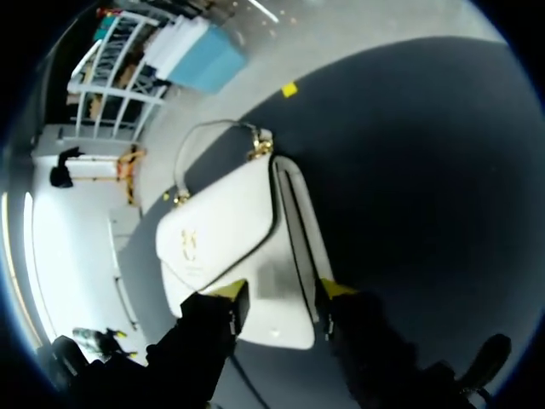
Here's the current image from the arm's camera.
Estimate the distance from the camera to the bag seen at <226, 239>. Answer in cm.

Estimated at 11.7cm.

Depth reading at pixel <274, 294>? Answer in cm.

10.0cm.

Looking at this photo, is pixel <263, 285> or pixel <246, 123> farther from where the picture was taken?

The farther one is pixel <246, 123>.

